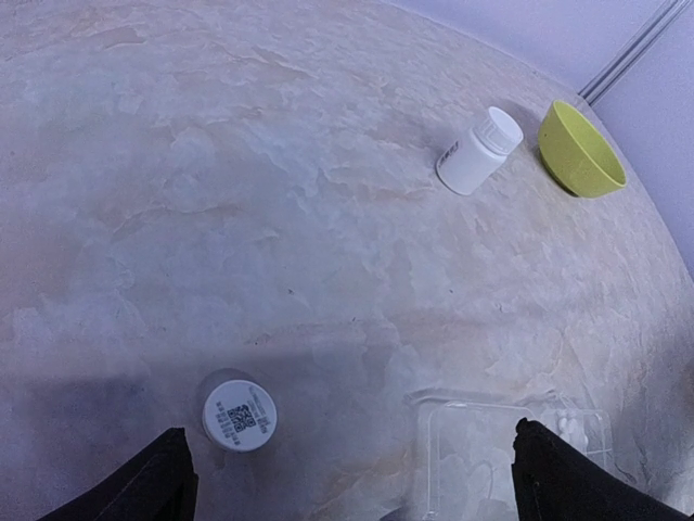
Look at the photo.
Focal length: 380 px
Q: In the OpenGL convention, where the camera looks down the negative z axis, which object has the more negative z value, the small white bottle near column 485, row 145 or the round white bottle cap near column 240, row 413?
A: The small white bottle
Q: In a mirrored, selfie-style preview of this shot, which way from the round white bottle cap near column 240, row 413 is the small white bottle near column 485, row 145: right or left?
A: Left
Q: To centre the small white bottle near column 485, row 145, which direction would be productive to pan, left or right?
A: Right
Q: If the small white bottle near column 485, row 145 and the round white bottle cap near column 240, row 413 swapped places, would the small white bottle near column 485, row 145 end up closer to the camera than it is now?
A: Yes
